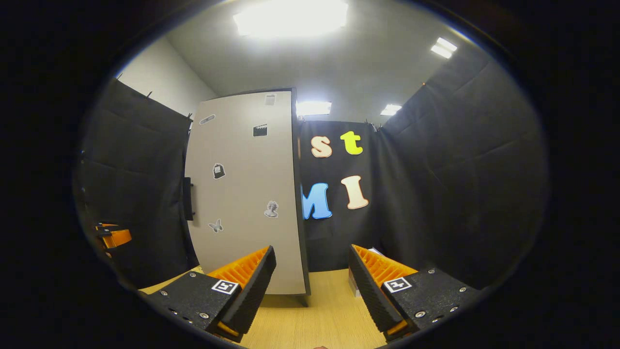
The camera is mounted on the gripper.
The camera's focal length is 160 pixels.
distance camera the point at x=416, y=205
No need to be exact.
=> The depth is 75cm.
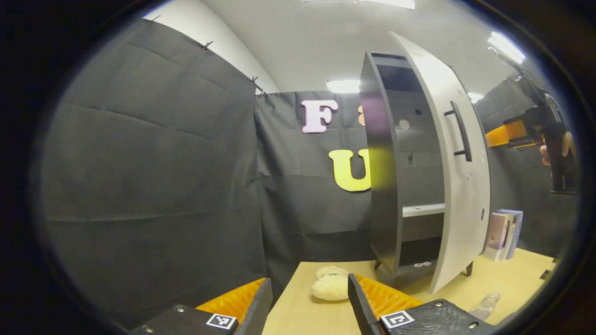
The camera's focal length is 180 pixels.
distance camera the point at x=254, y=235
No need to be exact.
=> The depth is 102cm.
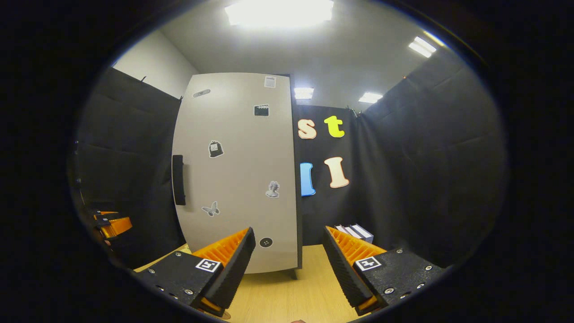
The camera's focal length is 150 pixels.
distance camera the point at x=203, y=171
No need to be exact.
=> The depth is 31cm.
